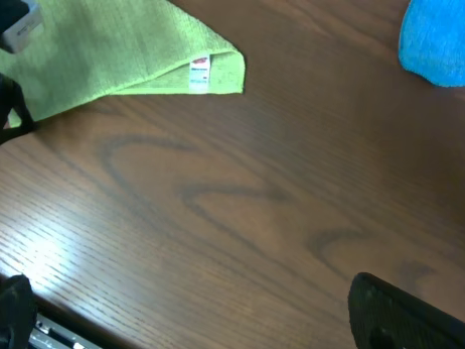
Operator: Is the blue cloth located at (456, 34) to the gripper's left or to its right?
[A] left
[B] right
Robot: B
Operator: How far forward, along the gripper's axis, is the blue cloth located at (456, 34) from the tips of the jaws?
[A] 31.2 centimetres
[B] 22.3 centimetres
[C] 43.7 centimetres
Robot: A
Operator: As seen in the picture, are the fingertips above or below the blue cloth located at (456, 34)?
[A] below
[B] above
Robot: A
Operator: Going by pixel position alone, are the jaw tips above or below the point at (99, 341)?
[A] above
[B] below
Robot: A
